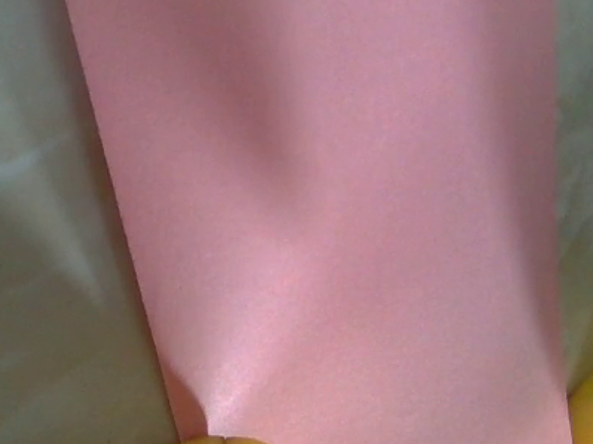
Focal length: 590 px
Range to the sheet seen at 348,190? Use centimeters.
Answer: Approximately 9.9 centimetres.
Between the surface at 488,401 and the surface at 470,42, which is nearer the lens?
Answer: The surface at 470,42.
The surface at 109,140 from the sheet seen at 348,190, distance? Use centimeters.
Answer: Approximately 4.2 centimetres.
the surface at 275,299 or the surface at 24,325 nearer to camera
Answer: The surface at 24,325.
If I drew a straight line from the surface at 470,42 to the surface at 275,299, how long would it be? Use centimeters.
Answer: Approximately 5.9 centimetres.
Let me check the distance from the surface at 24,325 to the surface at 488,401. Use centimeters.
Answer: Approximately 10.7 centimetres.
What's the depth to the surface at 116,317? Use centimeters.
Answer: Approximately 7.7 centimetres.
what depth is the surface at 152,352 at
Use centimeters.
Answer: Approximately 8.1 centimetres.
